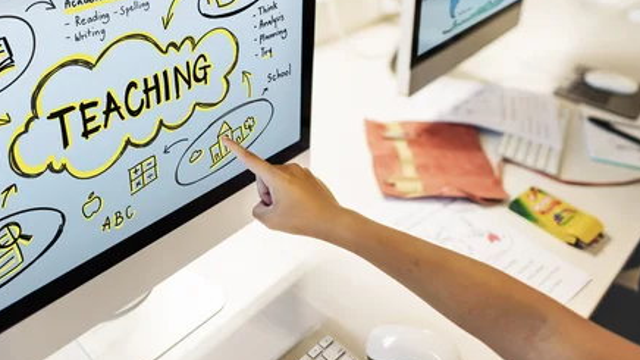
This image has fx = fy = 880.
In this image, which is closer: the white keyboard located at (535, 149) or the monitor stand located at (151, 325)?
The monitor stand.

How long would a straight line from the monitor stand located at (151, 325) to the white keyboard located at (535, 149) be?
69.1cm.

